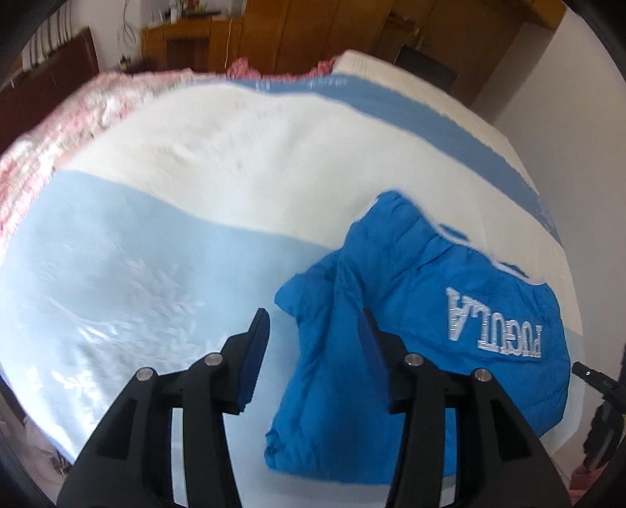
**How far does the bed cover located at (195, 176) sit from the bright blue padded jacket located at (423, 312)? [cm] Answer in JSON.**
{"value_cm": 28.0}

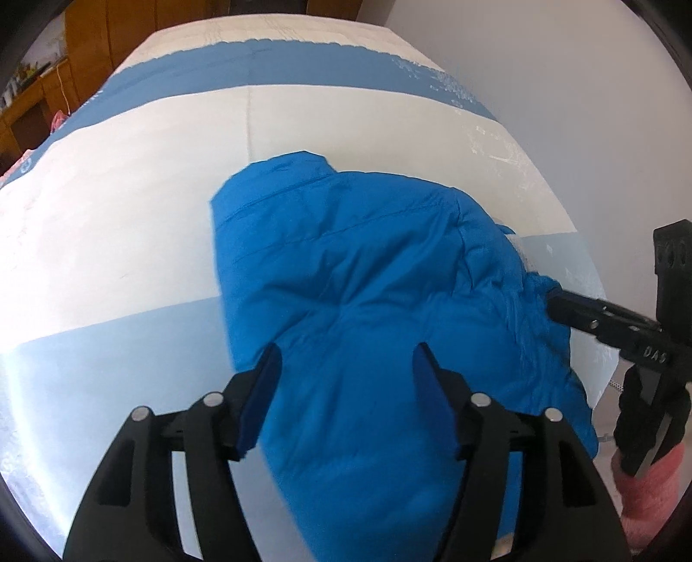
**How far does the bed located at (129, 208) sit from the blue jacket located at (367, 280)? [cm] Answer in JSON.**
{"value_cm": 22.9}

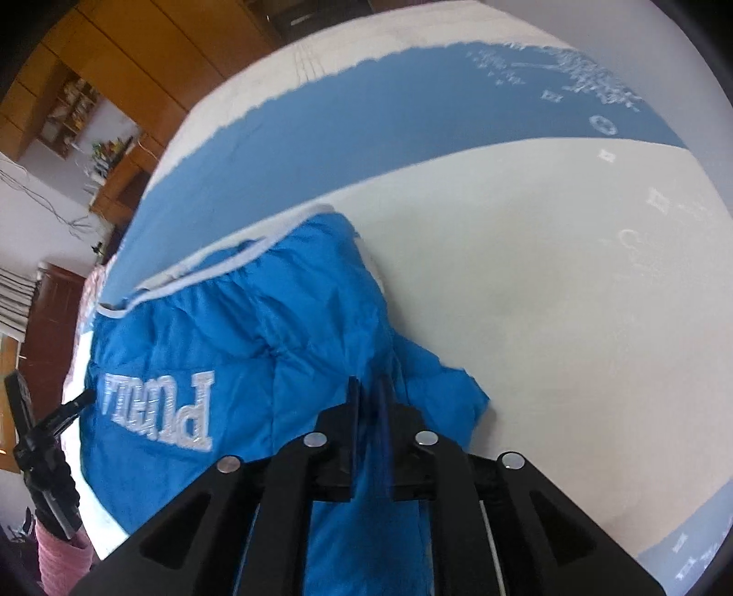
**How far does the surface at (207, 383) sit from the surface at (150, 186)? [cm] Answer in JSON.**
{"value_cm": 61.4}

